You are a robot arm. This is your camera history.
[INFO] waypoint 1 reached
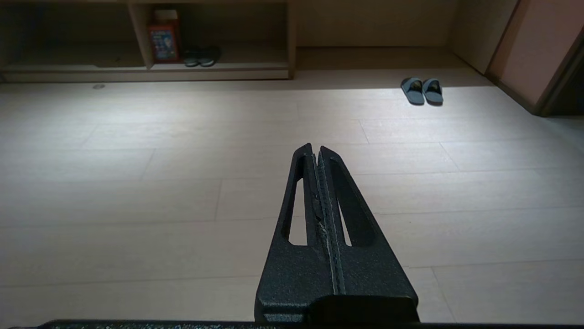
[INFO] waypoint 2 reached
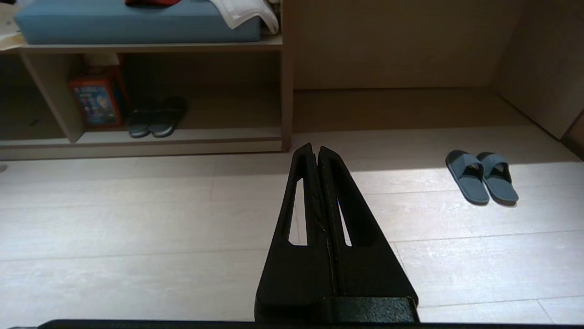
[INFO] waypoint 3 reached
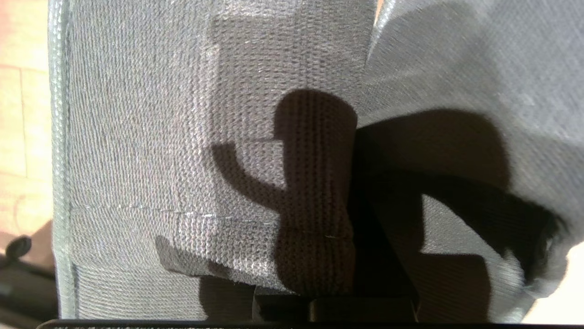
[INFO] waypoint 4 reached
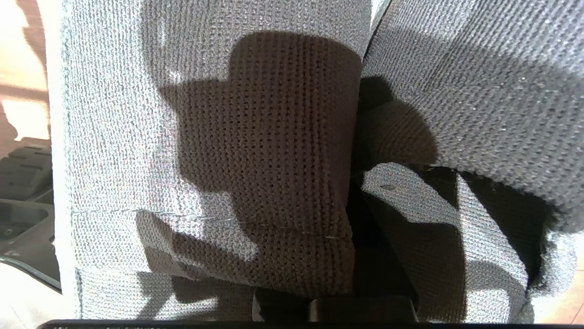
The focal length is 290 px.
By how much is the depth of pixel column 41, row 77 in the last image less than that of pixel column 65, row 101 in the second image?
2.1 feet

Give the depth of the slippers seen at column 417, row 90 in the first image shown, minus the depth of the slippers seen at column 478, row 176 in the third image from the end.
1.8 feet

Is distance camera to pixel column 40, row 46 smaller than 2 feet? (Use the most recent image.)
Yep

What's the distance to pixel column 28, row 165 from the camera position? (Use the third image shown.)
1.8 feet

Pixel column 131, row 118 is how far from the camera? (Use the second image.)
3.8 feet

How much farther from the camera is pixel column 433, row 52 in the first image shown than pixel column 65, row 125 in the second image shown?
3.4 feet

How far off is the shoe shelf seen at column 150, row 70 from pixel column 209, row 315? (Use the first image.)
4.7 feet

